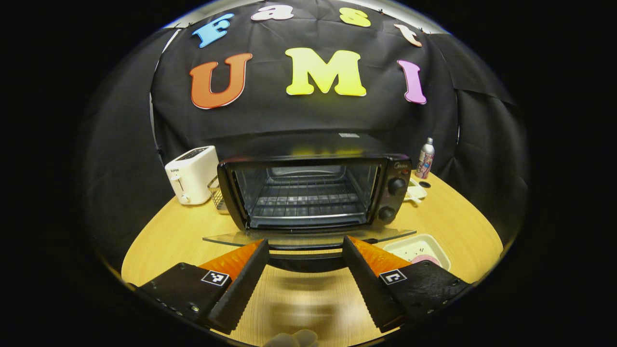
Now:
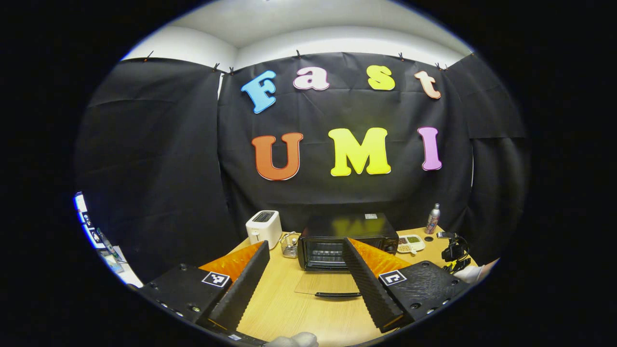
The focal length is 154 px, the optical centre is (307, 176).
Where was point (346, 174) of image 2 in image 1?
[308, 92]
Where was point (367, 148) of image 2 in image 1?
[335, 67]
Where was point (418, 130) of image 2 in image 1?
[398, 61]
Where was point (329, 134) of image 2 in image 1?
[287, 52]
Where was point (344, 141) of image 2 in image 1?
[305, 58]
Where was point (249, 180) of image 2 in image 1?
[184, 115]
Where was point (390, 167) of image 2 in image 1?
[365, 90]
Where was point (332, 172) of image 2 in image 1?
[289, 90]
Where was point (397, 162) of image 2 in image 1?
[374, 86]
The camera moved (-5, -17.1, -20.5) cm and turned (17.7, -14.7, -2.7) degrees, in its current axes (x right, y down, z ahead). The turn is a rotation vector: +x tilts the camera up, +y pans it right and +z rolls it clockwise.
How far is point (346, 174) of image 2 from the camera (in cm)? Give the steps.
In image 1: (308, 92)
Lens distortion: too large to triangulate
Depth ≈ 80.2 cm
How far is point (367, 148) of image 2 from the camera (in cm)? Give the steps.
In image 1: (335, 67)
Lens distortion: too large to triangulate
Depth ≈ 77.7 cm
